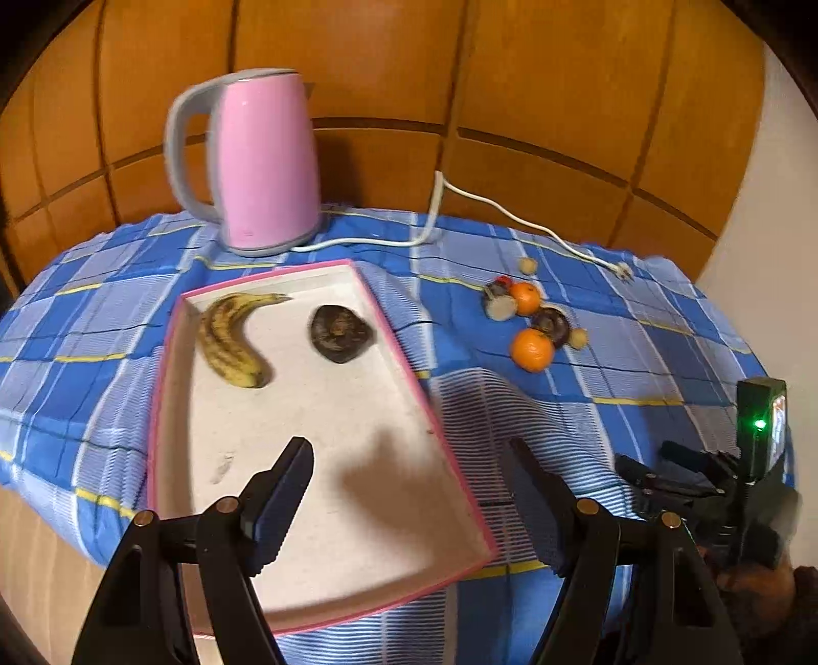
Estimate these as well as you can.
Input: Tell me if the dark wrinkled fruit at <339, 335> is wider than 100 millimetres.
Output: No
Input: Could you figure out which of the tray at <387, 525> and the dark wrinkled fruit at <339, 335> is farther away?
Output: The dark wrinkled fruit
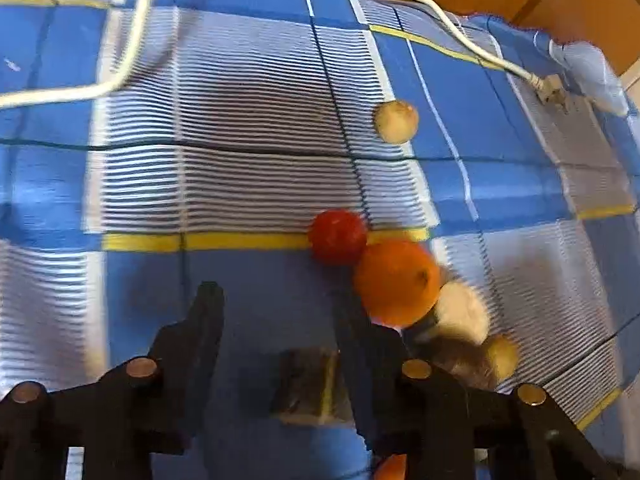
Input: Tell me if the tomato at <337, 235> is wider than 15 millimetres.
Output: Yes
